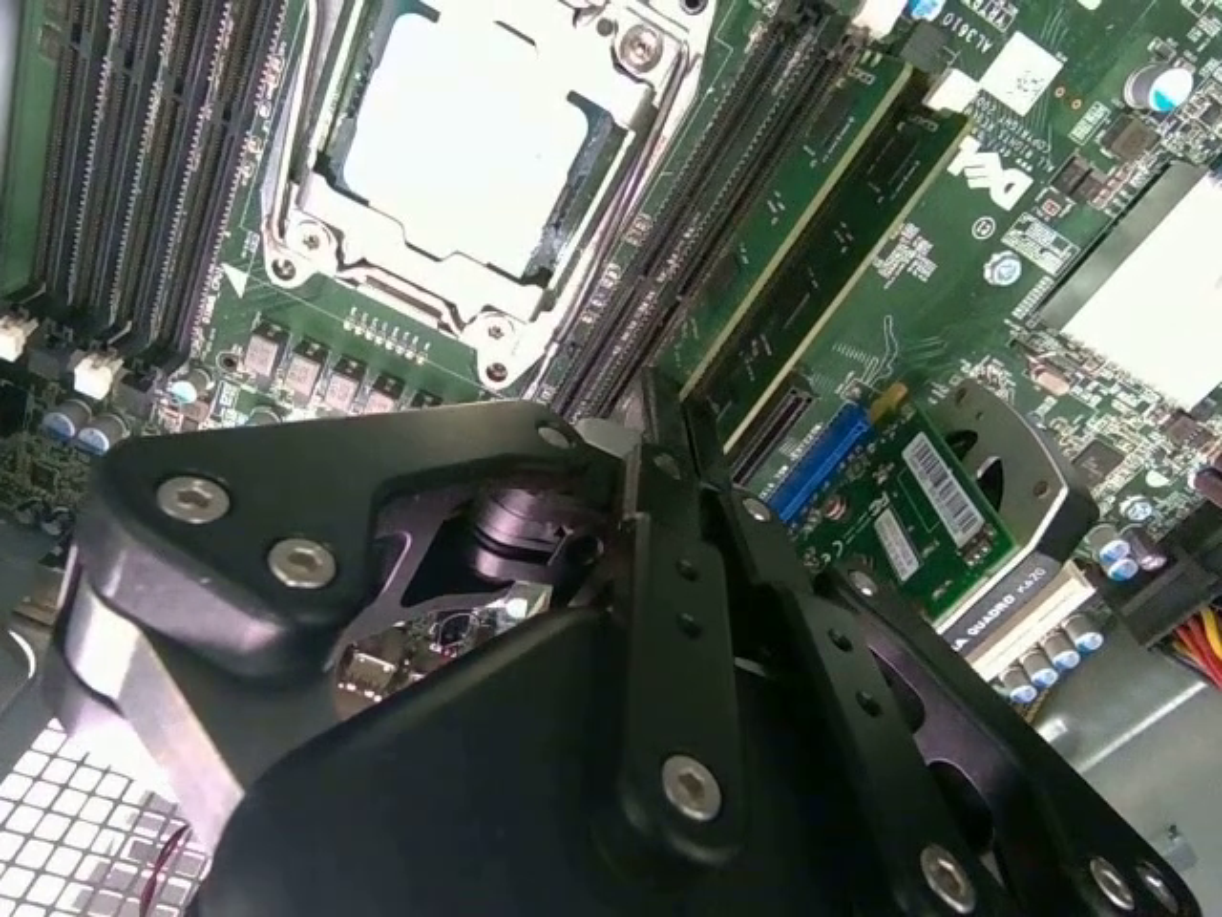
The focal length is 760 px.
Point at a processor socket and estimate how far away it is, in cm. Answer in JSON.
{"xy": [485, 142], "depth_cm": 15.8}
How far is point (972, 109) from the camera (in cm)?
15.9
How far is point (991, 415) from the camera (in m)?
0.15
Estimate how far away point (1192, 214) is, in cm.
16.1
